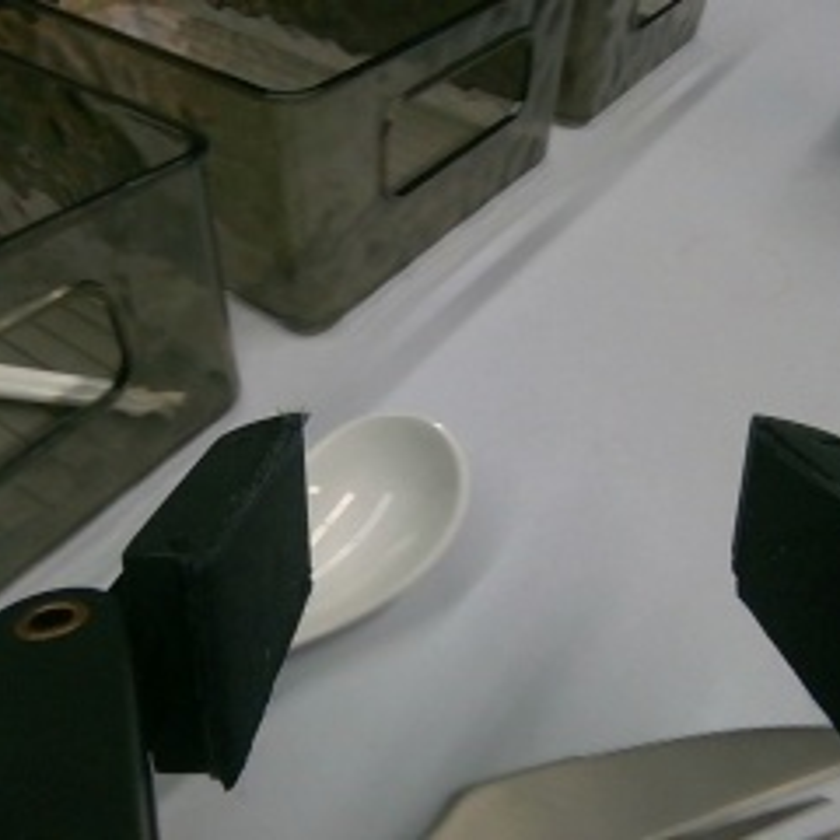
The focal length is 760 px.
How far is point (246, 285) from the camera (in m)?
0.237
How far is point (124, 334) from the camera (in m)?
0.167
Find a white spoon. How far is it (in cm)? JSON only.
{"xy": [390, 470], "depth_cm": 18.9}
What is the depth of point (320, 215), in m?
0.208
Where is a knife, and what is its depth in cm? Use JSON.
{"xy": [701, 789], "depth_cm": 15.4}
